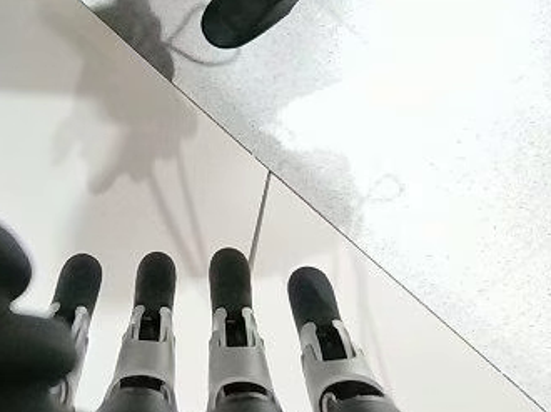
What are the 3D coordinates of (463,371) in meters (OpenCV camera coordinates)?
(0.168, 0.152, 0.558)

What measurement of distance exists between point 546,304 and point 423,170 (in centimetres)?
21.9

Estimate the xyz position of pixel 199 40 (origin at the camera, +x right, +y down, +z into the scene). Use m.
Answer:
(-0.091, -0.201, 0.617)

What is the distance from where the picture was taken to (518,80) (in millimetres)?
636

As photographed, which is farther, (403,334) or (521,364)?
(521,364)

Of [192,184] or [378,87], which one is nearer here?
[192,184]

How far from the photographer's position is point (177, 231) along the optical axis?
334mm

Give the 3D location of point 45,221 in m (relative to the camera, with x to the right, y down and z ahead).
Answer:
(-0.109, 0.008, 0.236)

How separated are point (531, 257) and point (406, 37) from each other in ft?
0.99

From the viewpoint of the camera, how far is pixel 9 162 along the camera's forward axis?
24.4cm

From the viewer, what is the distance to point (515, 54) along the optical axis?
0.63m

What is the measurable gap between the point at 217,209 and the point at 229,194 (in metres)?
0.04

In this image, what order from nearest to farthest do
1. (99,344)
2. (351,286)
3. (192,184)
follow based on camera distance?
(99,344) < (192,184) < (351,286)

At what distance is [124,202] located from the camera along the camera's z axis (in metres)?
0.31

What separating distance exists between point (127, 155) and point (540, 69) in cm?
48.4

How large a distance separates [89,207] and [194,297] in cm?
7.7

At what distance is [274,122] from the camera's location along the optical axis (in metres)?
0.65

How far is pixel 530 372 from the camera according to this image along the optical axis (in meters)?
0.76

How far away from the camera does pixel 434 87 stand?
0.64 m

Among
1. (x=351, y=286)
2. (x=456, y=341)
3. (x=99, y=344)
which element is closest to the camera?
(x=99, y=344)

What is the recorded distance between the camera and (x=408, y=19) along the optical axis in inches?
24.13

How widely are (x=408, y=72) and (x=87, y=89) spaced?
38.8 centimetres

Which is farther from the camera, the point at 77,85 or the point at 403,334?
the point at 403,334
